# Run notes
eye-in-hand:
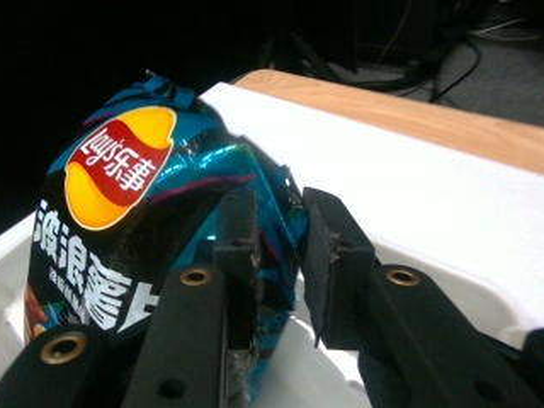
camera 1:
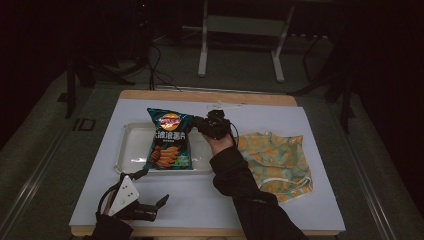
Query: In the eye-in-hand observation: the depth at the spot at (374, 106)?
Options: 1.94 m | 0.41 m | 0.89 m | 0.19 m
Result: 0.41 m
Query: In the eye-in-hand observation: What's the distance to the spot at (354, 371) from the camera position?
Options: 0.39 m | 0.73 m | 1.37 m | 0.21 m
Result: 0.21 m
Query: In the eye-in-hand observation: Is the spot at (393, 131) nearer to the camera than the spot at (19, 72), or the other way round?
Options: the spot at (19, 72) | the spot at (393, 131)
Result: the spot at (393, 131)
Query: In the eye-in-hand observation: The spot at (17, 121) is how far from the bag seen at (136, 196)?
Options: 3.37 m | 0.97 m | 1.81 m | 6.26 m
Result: 0.97 m
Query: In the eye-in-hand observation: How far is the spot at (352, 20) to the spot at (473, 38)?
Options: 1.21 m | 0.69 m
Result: 0.69 m
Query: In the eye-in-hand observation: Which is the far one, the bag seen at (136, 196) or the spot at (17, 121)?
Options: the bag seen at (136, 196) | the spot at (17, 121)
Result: the spot at (17, 121)
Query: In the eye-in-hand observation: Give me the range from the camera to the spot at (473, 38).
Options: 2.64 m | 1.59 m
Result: 1.59 m
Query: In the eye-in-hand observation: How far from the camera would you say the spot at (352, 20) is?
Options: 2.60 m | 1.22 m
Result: 1.22 m
